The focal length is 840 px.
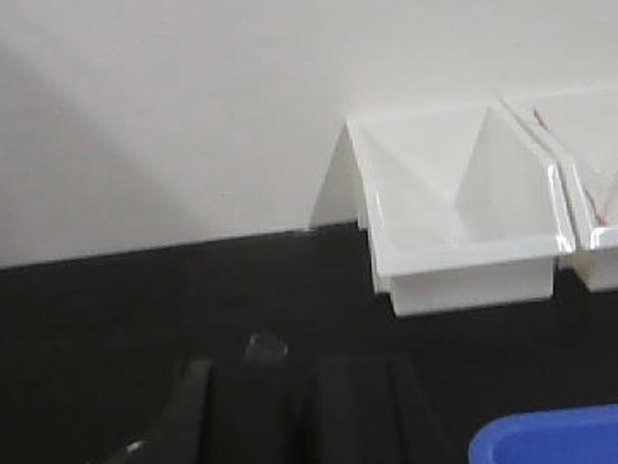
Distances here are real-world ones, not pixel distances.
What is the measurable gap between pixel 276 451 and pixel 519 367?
55.6 cm

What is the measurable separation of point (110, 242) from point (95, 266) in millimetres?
36

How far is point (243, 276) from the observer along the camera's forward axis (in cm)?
80.9

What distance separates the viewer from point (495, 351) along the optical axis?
642 millimetres

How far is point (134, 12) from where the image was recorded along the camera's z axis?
31.36 inches

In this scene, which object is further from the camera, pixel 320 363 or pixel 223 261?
pixel 223 261

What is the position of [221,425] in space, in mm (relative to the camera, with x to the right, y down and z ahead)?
(-10, 22, 97)

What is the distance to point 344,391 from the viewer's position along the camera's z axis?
10.2 cm

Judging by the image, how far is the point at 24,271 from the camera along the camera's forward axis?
2.900 feet

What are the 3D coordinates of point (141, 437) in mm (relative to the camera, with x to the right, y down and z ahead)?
(-120, 146, 606)

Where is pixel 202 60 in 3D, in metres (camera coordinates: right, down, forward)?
(-0.104, -0.167, 0.818)

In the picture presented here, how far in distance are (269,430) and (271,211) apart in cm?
79.5

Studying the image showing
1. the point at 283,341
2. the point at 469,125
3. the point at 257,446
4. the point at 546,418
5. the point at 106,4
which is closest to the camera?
the point at 257,446

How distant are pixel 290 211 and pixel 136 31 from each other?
0.241m

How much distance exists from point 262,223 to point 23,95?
273 millimetres

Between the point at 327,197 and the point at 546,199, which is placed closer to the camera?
the point at 546,199

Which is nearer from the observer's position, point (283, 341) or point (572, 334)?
point (572, 334)

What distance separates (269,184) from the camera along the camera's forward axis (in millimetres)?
876

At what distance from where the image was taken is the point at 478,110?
0.841 meters

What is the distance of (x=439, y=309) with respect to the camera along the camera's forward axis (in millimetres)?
700

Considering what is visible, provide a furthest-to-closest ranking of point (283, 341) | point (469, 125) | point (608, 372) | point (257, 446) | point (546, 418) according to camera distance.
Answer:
point (469, 125) → point (283, 341) → point (608, 372) → point (546, 418) → point (257, 446)

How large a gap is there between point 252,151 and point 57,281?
237mm

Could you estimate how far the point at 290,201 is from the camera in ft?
2.904
